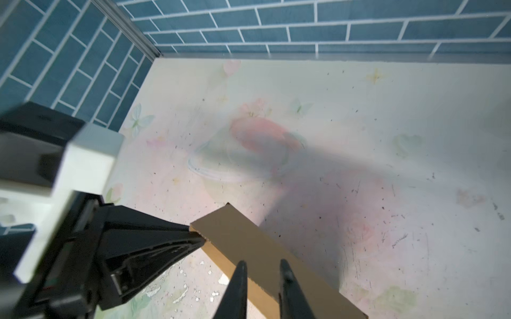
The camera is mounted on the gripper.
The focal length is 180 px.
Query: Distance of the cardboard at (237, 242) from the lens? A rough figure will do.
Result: The depth of the cardboard is 17 centimeters.
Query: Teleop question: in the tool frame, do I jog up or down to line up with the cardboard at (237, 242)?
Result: In the gripper's frame, the vertical direction toward the cardboard at (237, 242) is down.
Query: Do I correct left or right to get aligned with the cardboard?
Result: Relative to the gripper, the cardboard is on the left.
